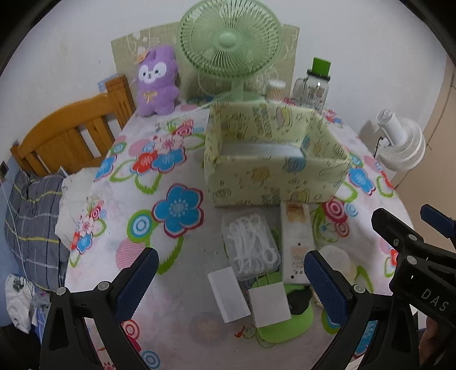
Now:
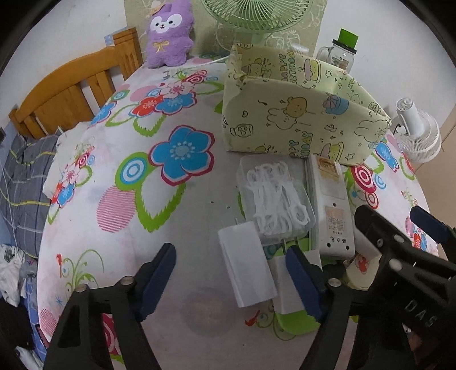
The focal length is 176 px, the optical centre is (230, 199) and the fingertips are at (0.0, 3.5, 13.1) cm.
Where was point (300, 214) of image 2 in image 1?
[269, 255]
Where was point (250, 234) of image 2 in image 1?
[230, 275]
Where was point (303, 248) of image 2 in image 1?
[271, 281]
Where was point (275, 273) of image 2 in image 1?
[249, 299]
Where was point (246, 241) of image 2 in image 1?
[227, 279]
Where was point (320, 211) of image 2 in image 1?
[286, 251]
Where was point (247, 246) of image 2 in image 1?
[228, 283]
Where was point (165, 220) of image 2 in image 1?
[171, 265]
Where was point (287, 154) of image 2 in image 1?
[262, 204]
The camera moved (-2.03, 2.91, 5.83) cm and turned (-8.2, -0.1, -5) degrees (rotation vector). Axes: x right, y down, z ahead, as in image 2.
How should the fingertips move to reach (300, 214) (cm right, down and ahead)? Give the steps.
Same point in image 1: (269, 255)
Lens distortion: small
Corrected for the turn = (269, 255) rotated by (8.2, 0.1, 5) degrees = (264, 231)
Shift in x = 264 - 300 = -36 px
Pixels from centre = 264 - 230 = 34 px
Depth = (focal length * move right - pixels from centre * move ahead) / shift = (176 * (-2.03) - 34 * 5.83) / (-36) = (-357.28 - 198.22) / (-36) = -555.5 / (-36) = 15.4 cm
Right of the camera ~ 6.6 cm
Down from the camera ~ 1.4 cm
Offset = (right, down, depth) - fingertips = (6.6, 1.4, 15.4) - (0.0, 3.5, 13.1) = (6.6, -2.1, 2.3) cm
Is that point where the fingertips would close? no
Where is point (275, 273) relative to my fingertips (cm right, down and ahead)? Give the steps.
Same point in image 1: (249, 299)
Lens distortion: too large to triangulate
Depth ~ 11.9 cm
Right of the camera ~ 3.4 cm
Down from the camera ~ 5.5 cm
Offset = (right, down, depth) - fingertips = (3.4, 5.5, 11.9) - (0.0, 3.5, 13.1) = (3.4, 2.0, -1.2) cm
Is that point where the fingertips would close? maybe
